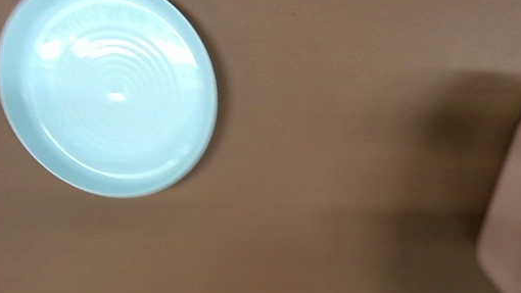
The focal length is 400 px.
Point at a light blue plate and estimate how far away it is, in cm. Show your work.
Location: (106, 82)
Opposite edges: (34, 156), (178, 12)
Apparent size = √((178 - 34)² + (156 - 12)²) = 204 px
Physical size ≈ 18.3 cm
Depth = focal length × physical size / apparent size = 400 × 18.3 / 204 = 35.9 cm
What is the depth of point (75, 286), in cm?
41.2
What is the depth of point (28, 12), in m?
0.323
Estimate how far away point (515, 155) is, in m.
0.354
